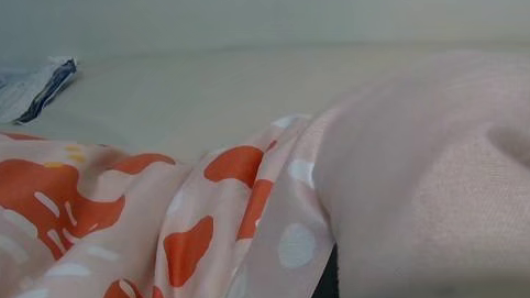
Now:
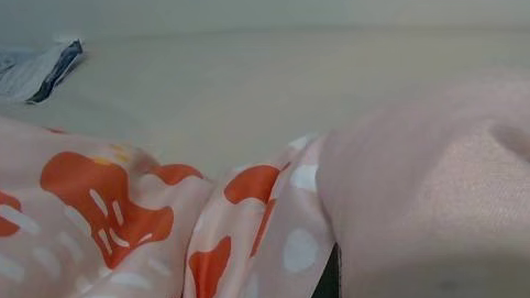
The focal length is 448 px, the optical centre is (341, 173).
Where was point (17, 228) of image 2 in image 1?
out of view
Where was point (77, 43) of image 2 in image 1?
[71, 62]
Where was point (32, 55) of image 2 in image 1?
[25, 75]
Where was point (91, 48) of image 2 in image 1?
[87, 68]
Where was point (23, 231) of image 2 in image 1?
out of view
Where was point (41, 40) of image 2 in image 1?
[34, 60]
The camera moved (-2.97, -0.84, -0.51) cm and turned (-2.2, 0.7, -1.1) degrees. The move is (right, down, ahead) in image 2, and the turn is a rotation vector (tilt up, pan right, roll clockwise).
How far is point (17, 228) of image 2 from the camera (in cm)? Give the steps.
Match in image 1: out of view, so can't triangulate
Estimated depth ≈ 13.4 cm
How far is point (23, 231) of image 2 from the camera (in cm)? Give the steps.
Match in image 1: out of view, so can't triangulate
Estimated depth ≈ 13.4 cm
